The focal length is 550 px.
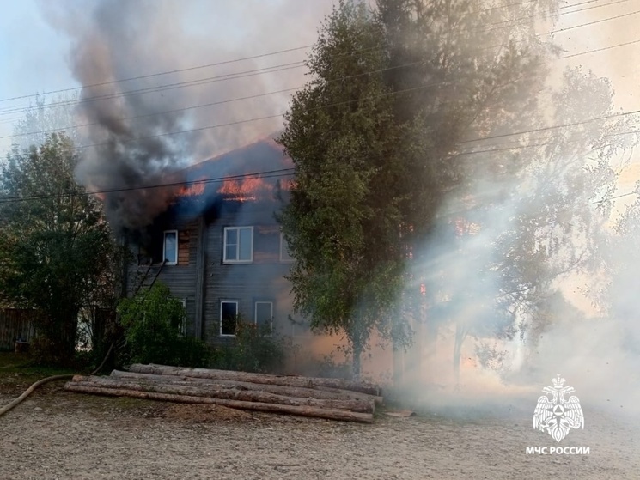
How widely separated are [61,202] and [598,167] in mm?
15975

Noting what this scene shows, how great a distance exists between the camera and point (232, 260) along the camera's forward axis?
19.6 meters

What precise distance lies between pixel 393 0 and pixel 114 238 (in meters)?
11.8

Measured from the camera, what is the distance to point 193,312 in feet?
65.0

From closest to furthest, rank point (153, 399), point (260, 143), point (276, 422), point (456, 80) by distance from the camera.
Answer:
point (276, 422) < point (153, 399) < point (456, 80) < point (260, 143)

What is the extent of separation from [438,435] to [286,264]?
10331 millimetres

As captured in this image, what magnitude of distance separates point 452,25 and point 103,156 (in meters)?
12.3

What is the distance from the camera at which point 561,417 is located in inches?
433

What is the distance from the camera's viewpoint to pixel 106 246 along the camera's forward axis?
59.7 ft

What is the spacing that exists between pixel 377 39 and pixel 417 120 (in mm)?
2434

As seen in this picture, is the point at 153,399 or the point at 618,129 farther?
the point at 618,129

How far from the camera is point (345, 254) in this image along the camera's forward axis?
13593mm

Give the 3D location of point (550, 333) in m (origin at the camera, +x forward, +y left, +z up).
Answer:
(16.40, -6.89, -2.80)

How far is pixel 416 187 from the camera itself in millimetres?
13600

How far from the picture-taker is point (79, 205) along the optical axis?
59.2ft

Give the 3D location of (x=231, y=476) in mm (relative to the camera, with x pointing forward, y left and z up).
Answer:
(6809, 1099, -2944)

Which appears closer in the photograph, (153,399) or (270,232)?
(153,399)

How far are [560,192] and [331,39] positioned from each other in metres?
6.94

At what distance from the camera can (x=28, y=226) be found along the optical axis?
57.9ft

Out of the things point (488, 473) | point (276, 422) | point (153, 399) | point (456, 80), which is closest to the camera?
point (488, 473)

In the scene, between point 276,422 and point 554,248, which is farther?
point 554,248

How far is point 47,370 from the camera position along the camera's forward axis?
16.7m

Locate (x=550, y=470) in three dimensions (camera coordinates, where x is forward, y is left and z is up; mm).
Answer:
(7357, -3090, -3090)
